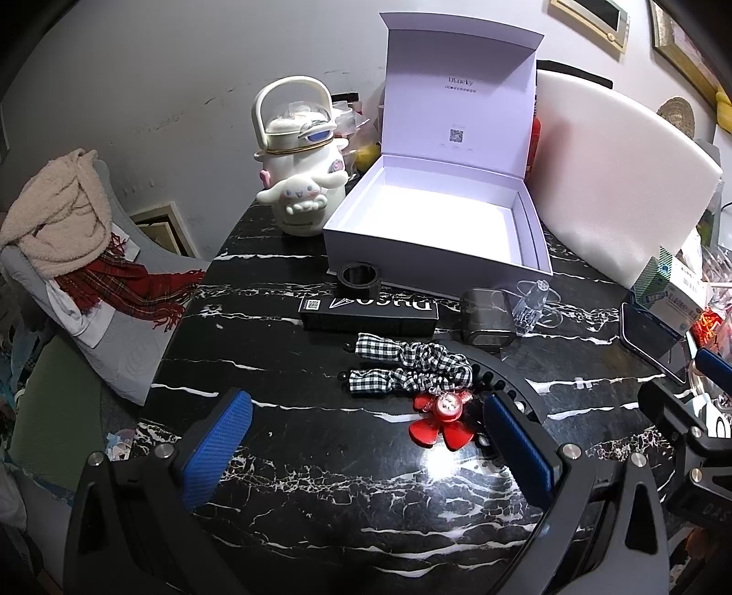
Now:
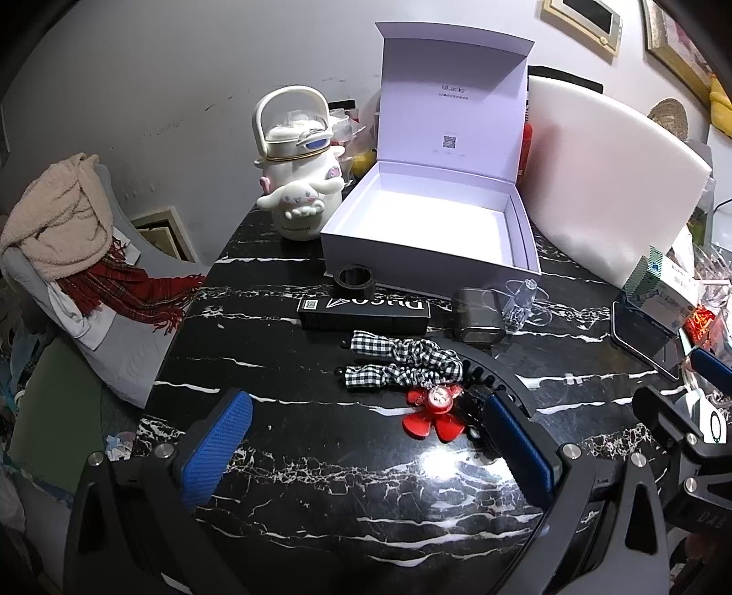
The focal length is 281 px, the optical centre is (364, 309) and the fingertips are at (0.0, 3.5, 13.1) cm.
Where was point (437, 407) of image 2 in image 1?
[446, 414]
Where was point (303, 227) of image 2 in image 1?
[304, 222]
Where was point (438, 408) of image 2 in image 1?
[447, 416]
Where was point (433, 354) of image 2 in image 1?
[441, 359]
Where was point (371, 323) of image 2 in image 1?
[376, 325]
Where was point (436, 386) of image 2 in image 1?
[445, 392]
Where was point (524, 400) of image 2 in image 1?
[534, 406]
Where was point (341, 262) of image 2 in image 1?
[345, 260]
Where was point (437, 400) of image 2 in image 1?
[446, 408]
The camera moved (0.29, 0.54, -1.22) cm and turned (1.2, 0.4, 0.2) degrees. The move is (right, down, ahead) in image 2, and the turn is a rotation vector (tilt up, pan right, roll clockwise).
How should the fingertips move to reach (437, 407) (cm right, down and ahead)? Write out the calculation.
Same point in image 1: (446, 414)
Lens distortion: too large to triangulate
Depth ~ 18.5 cm
Right of the camera ~ 5.1 cm
Down from the camera ~ 6.9 cm
Offset = (right, down, depth) - fingertips = (5.1, 6.9, 18.5) - (0.0, 3.5, 13.1) = (5.1, 3.4, 5.4) cm
If I closed now, would that point be between the fingertips? no
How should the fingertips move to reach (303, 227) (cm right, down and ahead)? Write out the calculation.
Same point in image 1: (304, 222)
Lens distortion: small
Corrected for the turn = (304, 222) rotated by (-1.2, -0.4, -0.2) degrees = (302, 228)
Shift in x = 302 - 303 = -1 px, too small to triangulate
Depth ~ 32.4 cm
Right of the camera ~ -7.5 cm
Down from the camera ~ -10.0 cm
Offset = (right, down, depth) - fingertips = (-7.5, -10.0, 32.4) - (0.0, 3.5, 13.1) = (-7.5, -13.5, 19.3) cm
If I closed now, would that point be between the fingertips? no
